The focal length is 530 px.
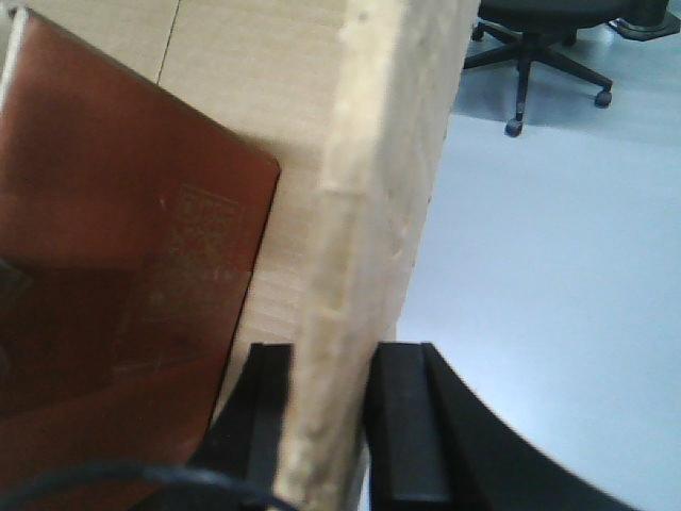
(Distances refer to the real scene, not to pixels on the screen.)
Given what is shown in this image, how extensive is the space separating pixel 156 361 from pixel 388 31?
0.749ft

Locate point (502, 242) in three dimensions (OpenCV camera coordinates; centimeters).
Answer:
(33.1, 1.0, 107.4)

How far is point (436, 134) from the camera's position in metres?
0.166

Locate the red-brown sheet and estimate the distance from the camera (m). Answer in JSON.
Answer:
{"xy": [118, 245], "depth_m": 0.218}

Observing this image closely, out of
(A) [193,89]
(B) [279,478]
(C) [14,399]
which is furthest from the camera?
(A) [193,89]

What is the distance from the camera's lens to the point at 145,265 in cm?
24.0

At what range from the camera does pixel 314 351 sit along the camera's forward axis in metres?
0.079

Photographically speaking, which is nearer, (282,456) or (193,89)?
(282,456)

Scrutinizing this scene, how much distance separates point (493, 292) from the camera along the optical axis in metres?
1.062

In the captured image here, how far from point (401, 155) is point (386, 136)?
0.023 metres

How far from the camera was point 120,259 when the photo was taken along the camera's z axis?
22.3cm

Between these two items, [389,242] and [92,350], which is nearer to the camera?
[389,242]

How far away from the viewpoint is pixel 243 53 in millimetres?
289

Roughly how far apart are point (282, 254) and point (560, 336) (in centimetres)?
92.6

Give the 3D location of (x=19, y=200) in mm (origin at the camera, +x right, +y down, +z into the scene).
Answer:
(-104, -12, 173)

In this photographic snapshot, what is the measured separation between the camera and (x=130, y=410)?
25.4cm

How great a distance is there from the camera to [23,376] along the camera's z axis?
19.1 centimetres
